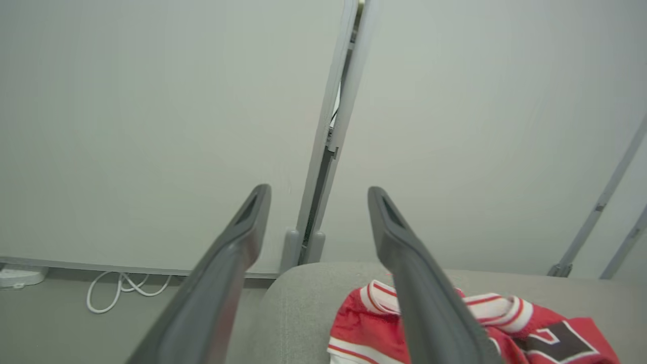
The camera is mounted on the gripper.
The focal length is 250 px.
- In three-dimensional space, how far apart are the spot at (580, 136) and the spot at (462, 15), in cm?
- roughly 66 cm
- The spot at (580, 136) further away than the spot at (215, 223)?
- yes
- Compute the depth of the spot at (113, 162) in camera coordinates. [cm]
- roughly 56 cm
- Estimate the distance between the camera and the spot at (121, 177). [cm]
- roughly 58 cm
- Depth estimate for the spot at (499, 209), please. [cm]
- roughly 87 cm
- Which one's further back, the spot at (304, 318) or the spot at (462, 15)?
- the spot at (462, 15)
